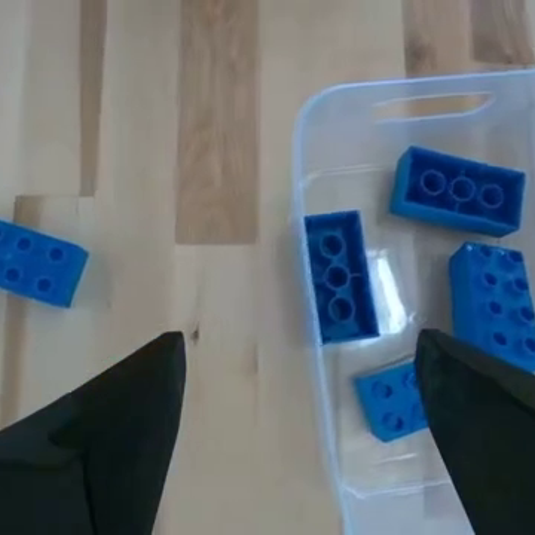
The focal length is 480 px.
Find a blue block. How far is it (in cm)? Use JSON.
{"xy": [9, 257], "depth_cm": 23.2}
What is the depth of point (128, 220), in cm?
25.9
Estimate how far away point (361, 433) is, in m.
0.250
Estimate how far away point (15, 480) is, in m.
0.045
